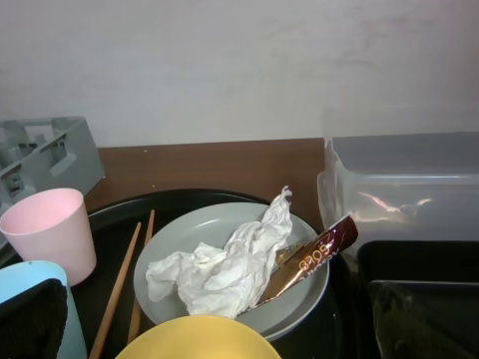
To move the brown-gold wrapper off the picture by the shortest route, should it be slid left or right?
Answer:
Right
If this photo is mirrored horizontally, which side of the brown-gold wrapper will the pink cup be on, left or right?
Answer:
Right
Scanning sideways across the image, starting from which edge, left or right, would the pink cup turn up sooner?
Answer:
Left
